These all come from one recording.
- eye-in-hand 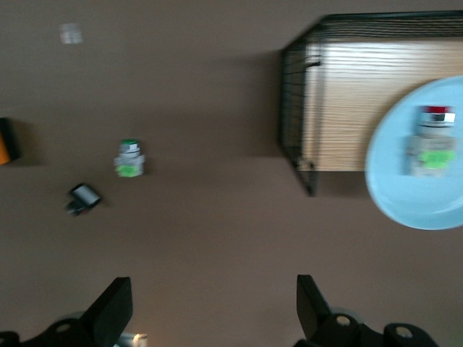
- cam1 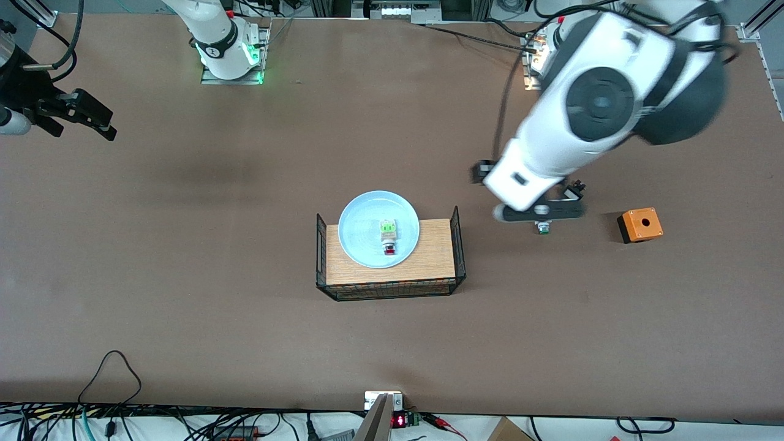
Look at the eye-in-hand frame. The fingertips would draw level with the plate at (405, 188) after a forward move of 19.4 cm.
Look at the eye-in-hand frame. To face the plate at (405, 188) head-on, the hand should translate 22.8 cm right and 3.1 cm up.
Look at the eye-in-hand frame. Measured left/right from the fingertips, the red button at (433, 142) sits 23.4 cm right.
